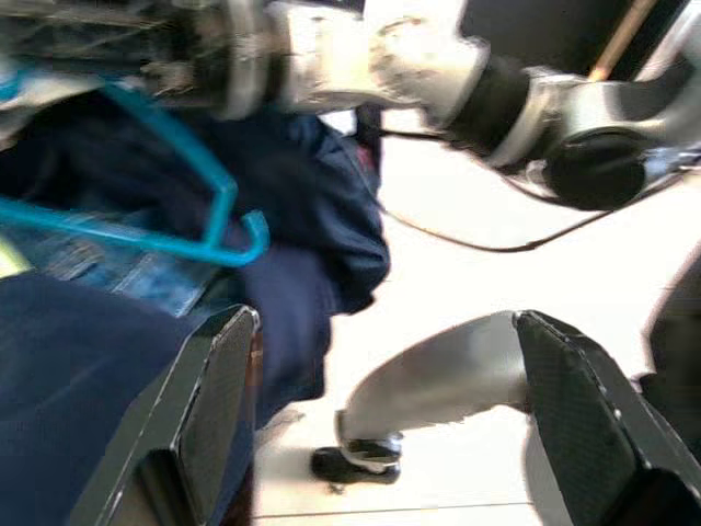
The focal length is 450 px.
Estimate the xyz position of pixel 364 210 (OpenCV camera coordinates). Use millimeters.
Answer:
(8, -37, 339)

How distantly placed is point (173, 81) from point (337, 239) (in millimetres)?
160

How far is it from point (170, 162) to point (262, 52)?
118 mm

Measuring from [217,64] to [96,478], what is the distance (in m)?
0.197

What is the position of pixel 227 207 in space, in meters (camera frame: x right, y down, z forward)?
(-0.080, -0.033, 0.283)

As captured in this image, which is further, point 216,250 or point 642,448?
point 216,250

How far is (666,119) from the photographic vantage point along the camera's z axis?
235 mm

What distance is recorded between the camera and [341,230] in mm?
335

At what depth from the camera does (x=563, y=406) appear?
8.7 centimetres

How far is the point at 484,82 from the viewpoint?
0.260 meters

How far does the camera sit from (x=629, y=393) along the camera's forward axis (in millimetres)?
76

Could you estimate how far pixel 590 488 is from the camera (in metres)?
0.076

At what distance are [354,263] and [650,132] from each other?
21.7 centimetres

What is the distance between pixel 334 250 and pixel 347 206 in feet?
0.132

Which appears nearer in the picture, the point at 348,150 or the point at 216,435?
the point at 216,435

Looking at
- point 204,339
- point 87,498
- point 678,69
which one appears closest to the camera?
point 87,498

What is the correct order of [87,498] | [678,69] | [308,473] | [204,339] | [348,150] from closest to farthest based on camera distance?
1. [87,498]
2. [204,339]
3. [678,69]
4. [348,150]
5. [308,473]

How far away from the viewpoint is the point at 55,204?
0.313 meters

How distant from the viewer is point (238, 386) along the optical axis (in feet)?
0.324

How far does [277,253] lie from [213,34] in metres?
0.156

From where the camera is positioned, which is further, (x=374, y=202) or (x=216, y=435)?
(x=374, y=202)

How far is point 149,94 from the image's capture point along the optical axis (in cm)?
21.7

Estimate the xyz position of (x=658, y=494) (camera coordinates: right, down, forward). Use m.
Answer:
(0.045, 0.035, 0.066)
